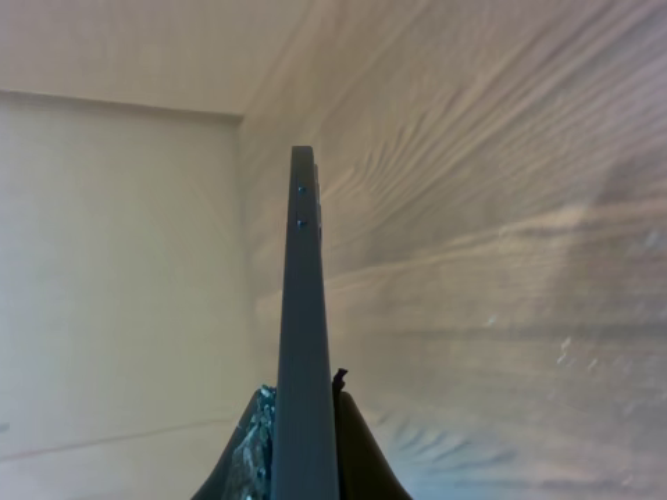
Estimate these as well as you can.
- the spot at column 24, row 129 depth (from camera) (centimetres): 79.6
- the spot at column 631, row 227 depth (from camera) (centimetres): 25.3
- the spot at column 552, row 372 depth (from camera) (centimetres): 30.3
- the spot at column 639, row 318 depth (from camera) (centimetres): 25.2
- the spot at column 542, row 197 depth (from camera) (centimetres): 30.3
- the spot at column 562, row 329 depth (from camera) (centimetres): 29.5
